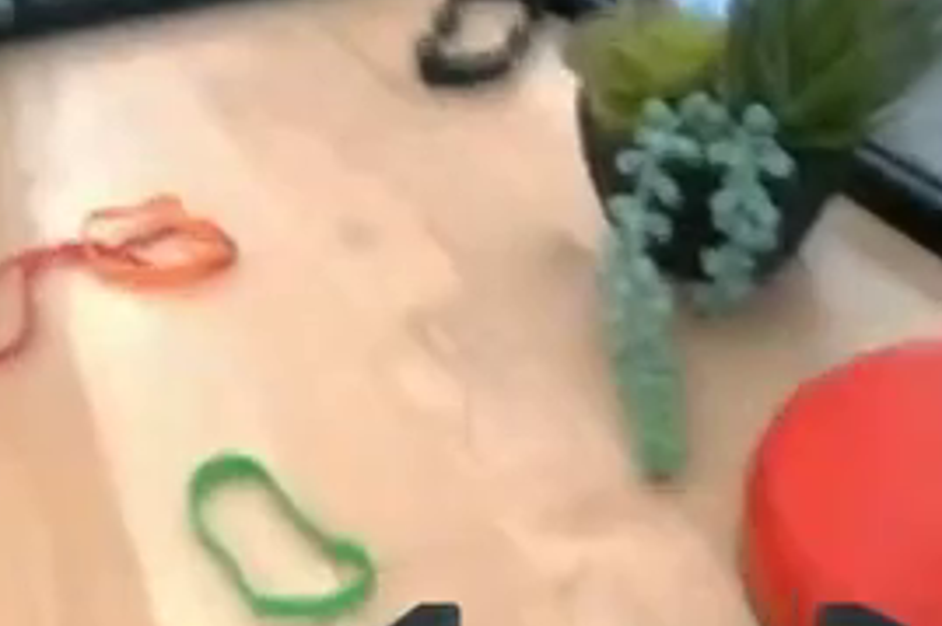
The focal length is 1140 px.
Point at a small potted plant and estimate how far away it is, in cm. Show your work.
Pixel: (740, 99)
Edge pixels: (583, 89), (807, 233)
Span in the image = √((807 − 583)² + (233 − 89)²) = 266 px
Actual span ≈ 8.9 cm
Depth = focal length × actual span ÷ span in the image = 1140 × 8.9 ÷ 266 = 38.1 cm
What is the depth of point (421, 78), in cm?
56.8
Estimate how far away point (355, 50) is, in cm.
60.2
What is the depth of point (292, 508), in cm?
32.2
